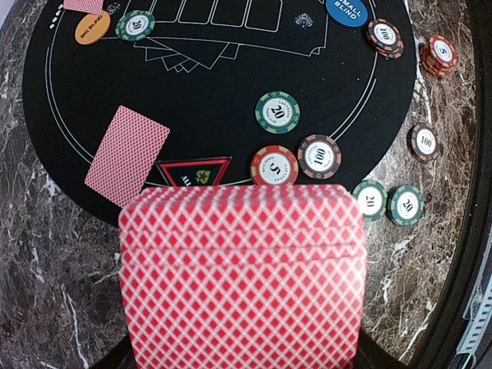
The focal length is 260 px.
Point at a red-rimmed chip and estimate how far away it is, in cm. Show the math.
Position in the image: (274, 164)
Edges: (250, 165), (297, 164)
Span in the image = √((297 − 250)² + (165 − 164)²) = 47 px
Real span ≈ 4.0 cm
Depth = focal length × real span / span in the image = 260 × 4.0 / 47 = 22.1 cm
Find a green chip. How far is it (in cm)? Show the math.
Position in the image: (277, 111)
Edges: (255, 112), (300, 112)
Span in the image = 300 − 255 = 45 px
Real span ≈ 4.0 cm
Depth = focal length × real span / span in the image = 260 × 4.0 / 45 = 23.1 cm
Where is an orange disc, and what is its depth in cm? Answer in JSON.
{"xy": [93, 27], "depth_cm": 23.6}
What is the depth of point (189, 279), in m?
0.061
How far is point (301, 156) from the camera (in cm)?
22.3
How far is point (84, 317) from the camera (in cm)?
24.2
